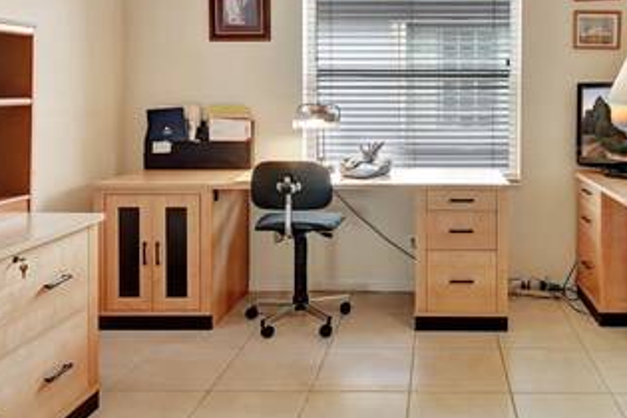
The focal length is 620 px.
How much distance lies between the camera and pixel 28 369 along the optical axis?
2315 millimetres

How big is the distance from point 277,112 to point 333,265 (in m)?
1.07

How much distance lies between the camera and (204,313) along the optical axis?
3.60 m

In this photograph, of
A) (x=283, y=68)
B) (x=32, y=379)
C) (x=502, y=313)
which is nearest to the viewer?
(x=32, y=379)

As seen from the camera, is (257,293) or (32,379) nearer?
(32,379)

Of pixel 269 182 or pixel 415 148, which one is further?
pixel 415 148

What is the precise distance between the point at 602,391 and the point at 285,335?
1634 mm

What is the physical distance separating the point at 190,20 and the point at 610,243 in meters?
2.89

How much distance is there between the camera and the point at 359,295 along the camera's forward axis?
4051mm

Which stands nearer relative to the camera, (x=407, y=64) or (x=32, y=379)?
(x=32, y=379)

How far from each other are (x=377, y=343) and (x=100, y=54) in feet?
7.67

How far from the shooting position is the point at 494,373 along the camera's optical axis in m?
2.87

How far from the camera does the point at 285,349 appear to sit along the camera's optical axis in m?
3.28

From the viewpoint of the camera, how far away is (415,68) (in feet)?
12.8

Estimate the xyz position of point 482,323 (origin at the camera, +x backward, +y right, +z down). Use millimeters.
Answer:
(-3367, 939, 625)

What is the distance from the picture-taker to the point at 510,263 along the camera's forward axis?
392cm

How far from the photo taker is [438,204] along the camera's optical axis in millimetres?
3313

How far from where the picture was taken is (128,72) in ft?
13.5

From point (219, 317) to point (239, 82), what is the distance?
1.46 metres

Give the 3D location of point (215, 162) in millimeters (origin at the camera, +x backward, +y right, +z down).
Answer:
(-3995, -592, -306)

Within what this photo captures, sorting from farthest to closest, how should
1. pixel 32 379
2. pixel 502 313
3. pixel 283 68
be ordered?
pixel 283 68 → pixel 502 313 → pixel 32 379

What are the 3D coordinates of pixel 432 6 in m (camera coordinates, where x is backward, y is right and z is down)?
(-3.80, 0.77, -1.30)

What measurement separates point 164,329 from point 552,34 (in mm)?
2895
